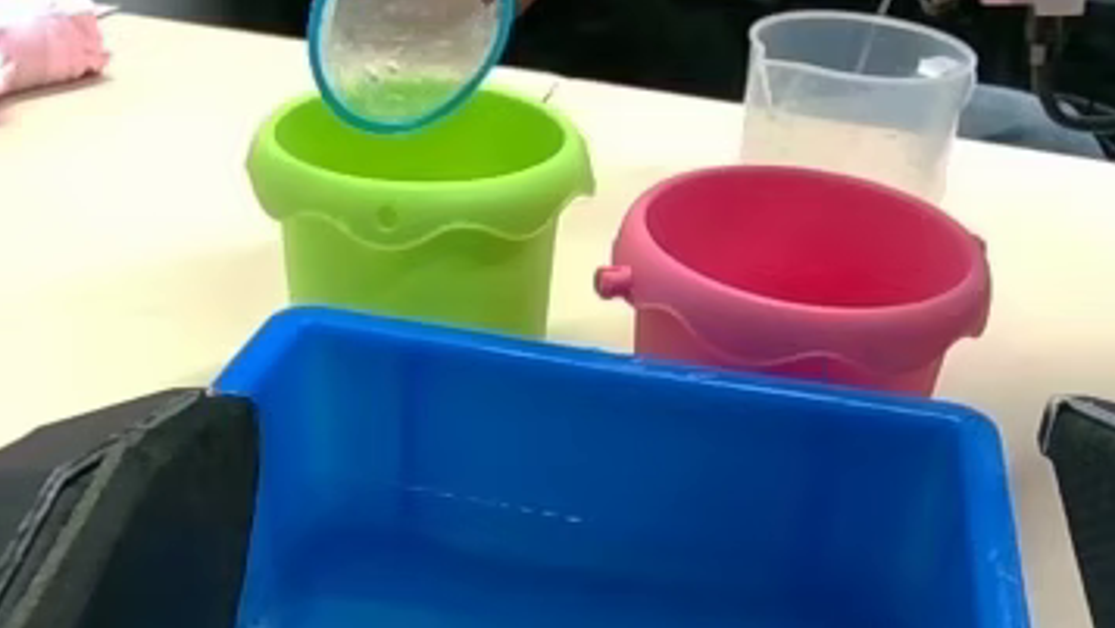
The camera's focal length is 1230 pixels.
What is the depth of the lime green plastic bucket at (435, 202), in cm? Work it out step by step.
Physical size ≈ 9.7 cm
Endpoints: (252, 177), (558, 220)
Size in pixels = √((558 − 252)² + (220 − 177)²) = 309 px
Distance = focal length × physical size ÷ size in pixels = 1230 × 9.7 ÷ 309 = 38.6 cm
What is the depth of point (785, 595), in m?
0.33
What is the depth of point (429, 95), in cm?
41.1
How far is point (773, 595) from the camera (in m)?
0.33
